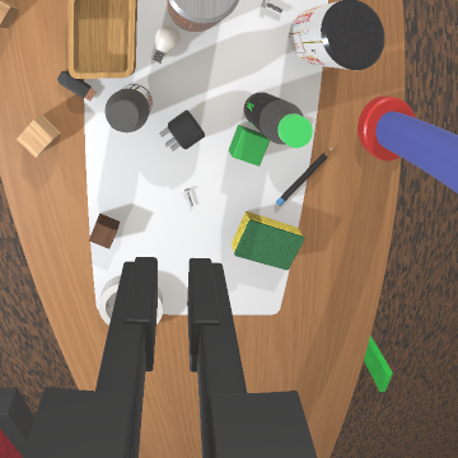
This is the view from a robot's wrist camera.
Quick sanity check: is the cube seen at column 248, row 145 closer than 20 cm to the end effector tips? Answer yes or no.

no

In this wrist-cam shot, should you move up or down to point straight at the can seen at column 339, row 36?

up

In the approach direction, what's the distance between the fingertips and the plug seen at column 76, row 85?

32.8 cm

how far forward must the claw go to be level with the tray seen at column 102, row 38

33.5 cm

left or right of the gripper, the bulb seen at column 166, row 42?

left

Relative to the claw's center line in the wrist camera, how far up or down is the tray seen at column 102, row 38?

up: 11.2 cm

